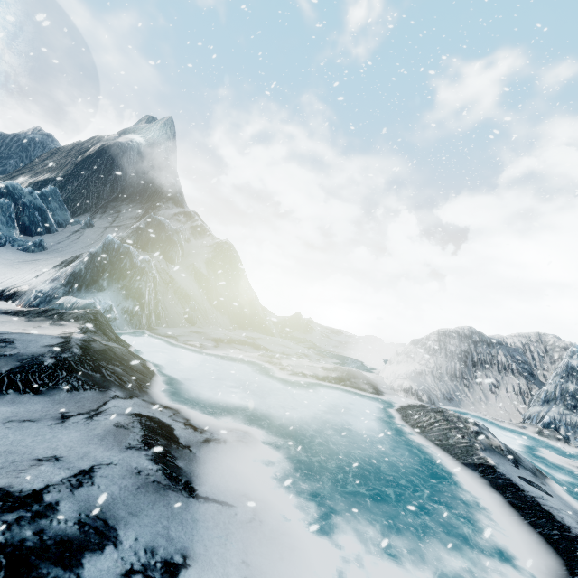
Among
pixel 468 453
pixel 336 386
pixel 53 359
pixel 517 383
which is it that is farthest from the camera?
pixel 517 383

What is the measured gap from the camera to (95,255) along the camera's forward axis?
2077 cm

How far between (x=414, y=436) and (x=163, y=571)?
9.05 meters

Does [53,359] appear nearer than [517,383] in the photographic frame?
Yes

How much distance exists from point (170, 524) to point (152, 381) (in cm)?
633

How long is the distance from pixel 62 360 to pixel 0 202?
29.7m

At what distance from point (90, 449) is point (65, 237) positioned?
111 feet

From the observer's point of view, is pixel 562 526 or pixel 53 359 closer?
pixel 562 526

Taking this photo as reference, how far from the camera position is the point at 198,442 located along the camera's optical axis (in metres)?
6.06

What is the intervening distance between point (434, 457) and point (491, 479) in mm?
1465

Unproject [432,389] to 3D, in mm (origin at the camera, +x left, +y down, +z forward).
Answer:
(-8536, 6005, 17234)

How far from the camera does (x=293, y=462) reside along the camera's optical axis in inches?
261

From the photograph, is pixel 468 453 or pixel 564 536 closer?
pixel 564 536

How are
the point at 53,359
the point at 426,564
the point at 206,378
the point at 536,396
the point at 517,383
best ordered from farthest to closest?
the point at 517,383 > the point at 536,396 > the point at 206,378 > the point at 53,359 > the point at 426,564

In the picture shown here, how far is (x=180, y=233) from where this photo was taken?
3234cm

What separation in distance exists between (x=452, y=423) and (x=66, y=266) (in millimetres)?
25250

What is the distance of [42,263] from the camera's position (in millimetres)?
22562

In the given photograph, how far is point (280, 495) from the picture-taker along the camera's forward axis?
520cm

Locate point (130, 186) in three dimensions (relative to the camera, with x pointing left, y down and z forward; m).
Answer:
(23.03, -14.90, 42.00)

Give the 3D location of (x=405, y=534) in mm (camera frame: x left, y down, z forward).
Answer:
(-2052, 4335, 5109)

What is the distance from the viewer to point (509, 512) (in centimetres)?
615

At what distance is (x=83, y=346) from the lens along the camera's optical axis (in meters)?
8.66

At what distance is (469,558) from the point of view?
15.8 ft
